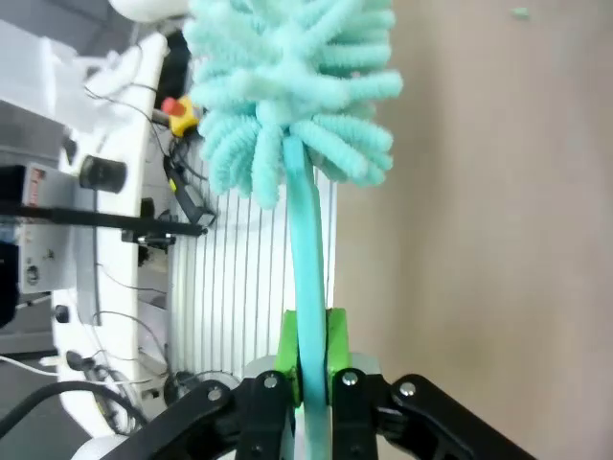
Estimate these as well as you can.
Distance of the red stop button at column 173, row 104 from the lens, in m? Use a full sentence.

The distance from the camera to the red stop button at column 173, row 104 is 0.697 m.

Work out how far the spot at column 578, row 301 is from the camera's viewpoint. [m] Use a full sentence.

The camera's distance to the spot at column 578, row 301 comes out to 0.280 m.

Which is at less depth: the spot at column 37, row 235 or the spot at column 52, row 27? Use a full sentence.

Between the spot at column 37, row 235 and the spot at column 52, row 27, the lens is nearest to the spot at column 37, row 235.

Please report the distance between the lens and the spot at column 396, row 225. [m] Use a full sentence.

From where the picture was taken, the spot at column 396, row 225 is about 0.391 m away.

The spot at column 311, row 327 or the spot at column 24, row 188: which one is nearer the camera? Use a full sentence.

Of the two, the spot at column 311, row 327 and the spot at column 24, row 188, the one nearest the camera is the spot at column 311, row 327.

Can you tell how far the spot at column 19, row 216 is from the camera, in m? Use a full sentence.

From where the picture was taken, the spot at column 19, row 216 is about 0.319 m away.

